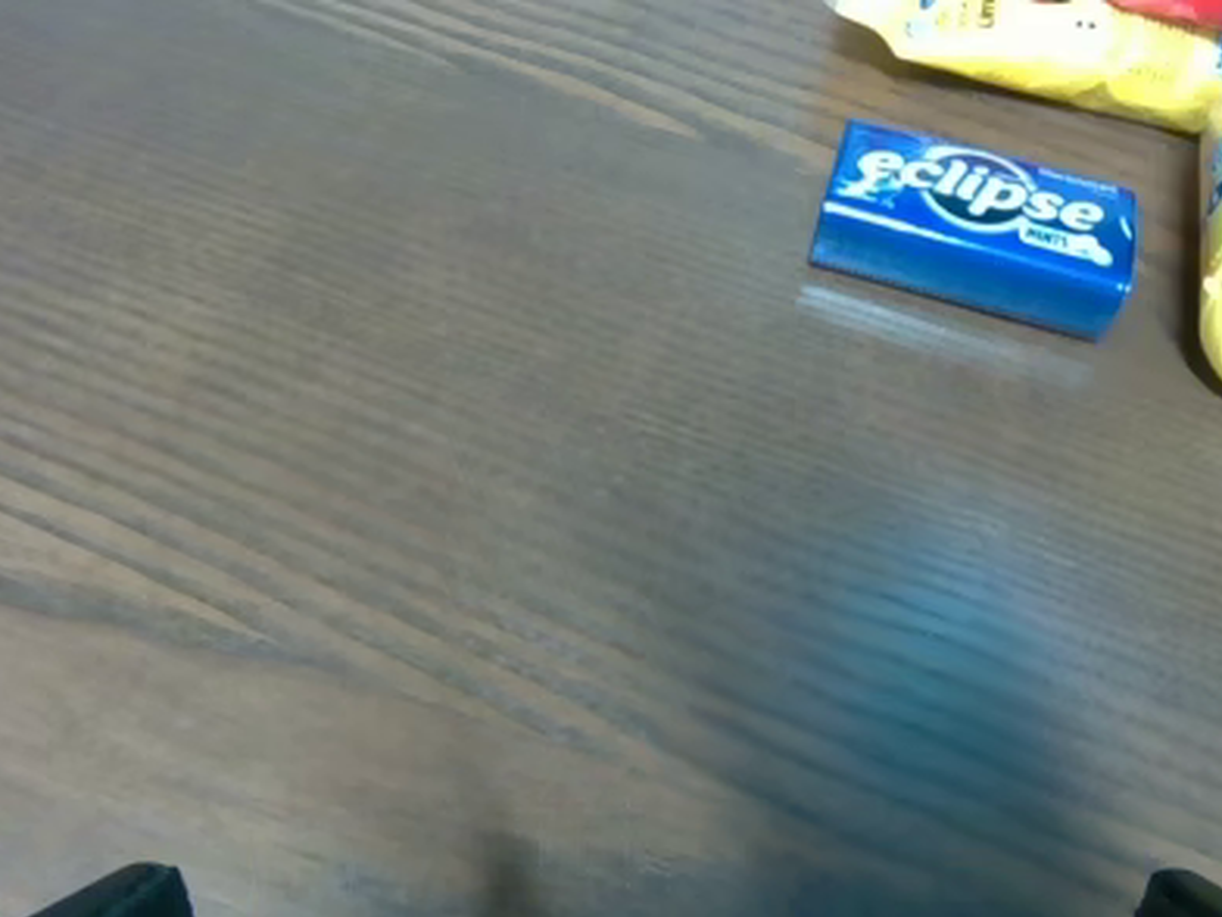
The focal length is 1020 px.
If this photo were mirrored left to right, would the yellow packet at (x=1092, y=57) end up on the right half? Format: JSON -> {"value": "no"}
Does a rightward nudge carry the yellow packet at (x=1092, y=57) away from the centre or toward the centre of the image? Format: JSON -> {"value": "away from the centre"}
